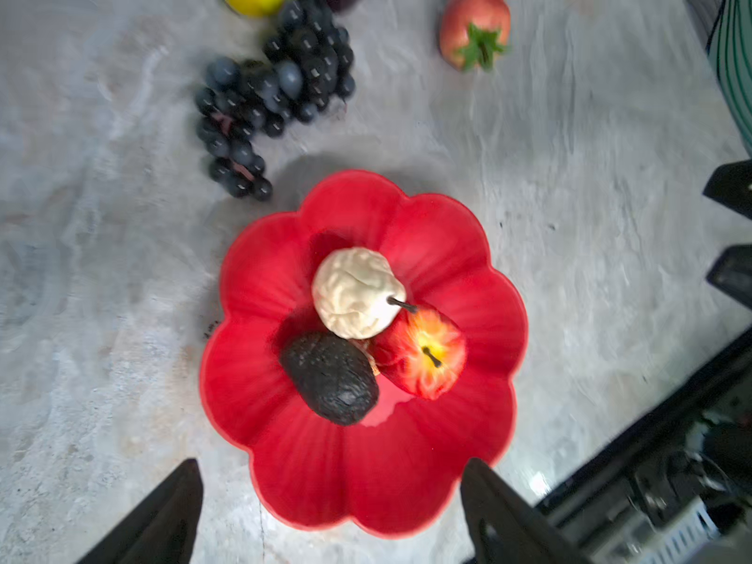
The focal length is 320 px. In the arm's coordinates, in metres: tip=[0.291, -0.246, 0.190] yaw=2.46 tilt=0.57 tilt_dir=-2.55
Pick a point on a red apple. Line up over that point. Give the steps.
Red apple: pixel (420, 347)
Going straight down, the gripper lands at: (298, 375)
Offset right in the image ≈ 0.085 m
Offset up in the image ≈ 0.019 m
Image right, in the arm's axes = (cos(yaw), sin(yaw)) = (cos(2.46), sin(2.46)) = (-0.777, 0.630)
Image up, in the arm's axes = (-sin(yaw), cos(yaw)) = (-0.630, -0.777)
Move = offset right * image right + offset up * image up = 0.085 * (-0.777, 0.630) + 0.019 * (-0.630, -0.777) = (-0.078, 0.039) m
New position = tip + move = (0.291, -0.246) + (-0.078, 0.039) = (0.213, -0.207) m
Distance to move = sqrt((-0.078)^2 + 0.039^2) = 0.087 m
Lined up before moving (within 0.02 m)? 0.087 >= 0.02, so no
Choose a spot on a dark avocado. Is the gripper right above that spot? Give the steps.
Dark avocado: pixel (326, 367)
Going straight down, the gripper lands at: (298, 375)
Offset right in the image ≈ 0.020 m
Offset up in the image ≈ 0.006 m
Image right, in the arm's axes = (cos(yaw), sin(yaw)) = (cos(2.46), sin(2.46)) = (-0.777, 0.630)
Image up, in the arm's axes = (-sin(yaw), cos(yaw)) = (-0.630, -0.777)
Move = offset right * image right + offset up * image up = 0.020 * (-0.777, 0.630) + 0.006 * (-0.630, -0.777) = (-0.019, 0.008) m
New position = tip + move = (0.291, -0.246) + (-0.019, 0.008) = (0.272, -0.238) m
Distance to move = sqrt((-0.019)^2 + 0.008^2) = 0.021 m
Lined up (within 0.02 m)? 0.021 >= 0.02, so no
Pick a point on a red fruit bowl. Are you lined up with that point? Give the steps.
Red fruit bowl: pixel (377, 473)
Going straight down, the gripper lands at: (298, 375)
Offset right in the image ≈ 0.066 m
Offset up in the image ≈ -0.079 m
Image right, in the arm's axes = (cos(yaw), sin(yaw)) = (cos(2.46), sin(2.46)) = (-0.777, 0.630)
Image up, in the arm's axes = (-sin(yaw), cos(yaw)) = (-0.630, -0.777)
Move = offset right * image right + offset up * image up = 0.066 * (-0.777, 0.630) + (-0.079) * (-0.630, -0.777) = (-0.002, 0.103) m
New position = tip + move = (0.291, -0.246) + (-0.002, 0.103) = (0.289, -0.143) m
Distance to move = sqrt((-0.002)^2 + 0.103^2) = 0.103 m
Lined up (within 0.02 m)? 0.103 >= 0.02, so no
